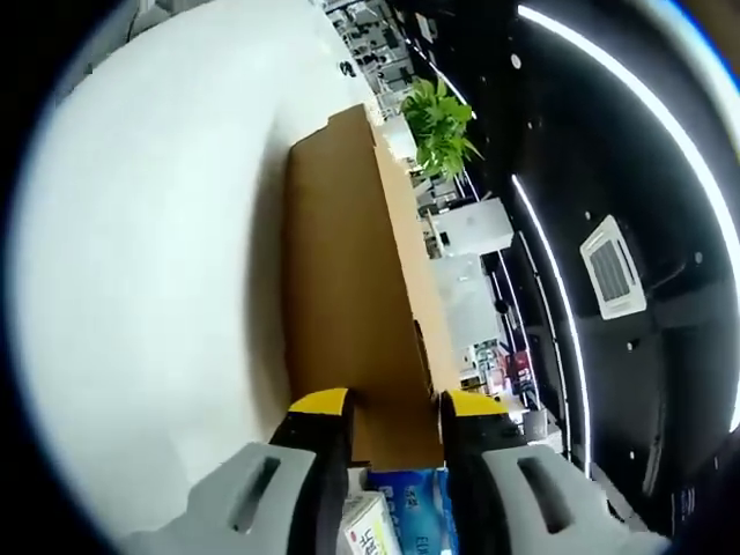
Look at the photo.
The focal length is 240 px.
- Would you say the spot at (406, 400) sits under 2 inches away from the camera? Reply YES or NO.
- NO
- How far does the spot at (488, 306) lie from the point of view of this shot?
- 44.6 inches
- How far do you reckon the spot at (289, 480) is from the spot at (488, 306)?
- 47.6 inches
- Which of the spot at (289, 480) or the spot at (282, 97) is the shorter distance from the camera?
- The spot at (289, 480)
- What distance is the spot at (560, 434) from the camera at?
- 132.0 inches
- Please determine how far apart the spot at (282, 97) and the spot at (560, 434) are.
- 232.6 inches
- distance from camera to the spot at (560, 106)?
- 66.1 inches
- Depth to the spot at (311, 401), please.
- 3.7 inches
